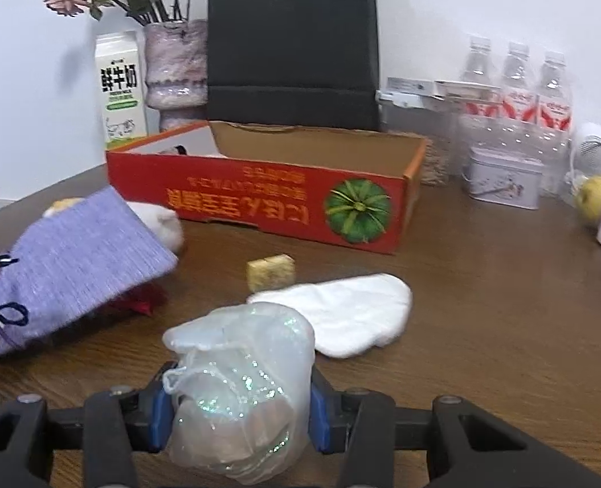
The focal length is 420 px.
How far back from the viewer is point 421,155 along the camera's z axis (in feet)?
1.394

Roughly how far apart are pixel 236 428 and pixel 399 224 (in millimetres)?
277

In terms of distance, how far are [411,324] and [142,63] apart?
0.589 m

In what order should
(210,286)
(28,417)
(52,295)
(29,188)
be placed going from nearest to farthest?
(28,417) → (52,295) → (210,286) → (29,188)

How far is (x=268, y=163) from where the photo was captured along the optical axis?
0.369m

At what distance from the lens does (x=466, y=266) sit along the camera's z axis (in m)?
0.351

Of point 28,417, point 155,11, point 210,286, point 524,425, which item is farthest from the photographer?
point 155,11

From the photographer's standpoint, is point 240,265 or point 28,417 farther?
point 240,265

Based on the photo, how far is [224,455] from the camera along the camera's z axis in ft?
0.326

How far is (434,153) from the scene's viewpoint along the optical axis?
1.829ft

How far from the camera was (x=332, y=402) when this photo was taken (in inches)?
4.08

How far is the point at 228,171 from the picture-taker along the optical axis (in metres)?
0.386

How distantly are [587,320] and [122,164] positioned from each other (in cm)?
47.1

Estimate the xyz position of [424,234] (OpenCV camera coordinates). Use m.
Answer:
(0.124, -0.011, 0.412)

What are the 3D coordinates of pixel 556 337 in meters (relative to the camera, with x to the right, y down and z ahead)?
(0.186, 0.062, 0.257)

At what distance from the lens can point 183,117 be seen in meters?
0.648

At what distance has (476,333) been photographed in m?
0.262

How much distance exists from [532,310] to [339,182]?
18.8 centimetres

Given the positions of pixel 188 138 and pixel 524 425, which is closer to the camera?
pixel 524 425

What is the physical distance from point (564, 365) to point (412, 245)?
18.9 centimetres

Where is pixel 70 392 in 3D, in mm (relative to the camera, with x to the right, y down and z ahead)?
(-124, 81, 196)

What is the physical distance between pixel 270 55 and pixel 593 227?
507 millimetres

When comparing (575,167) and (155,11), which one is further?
(155,11)
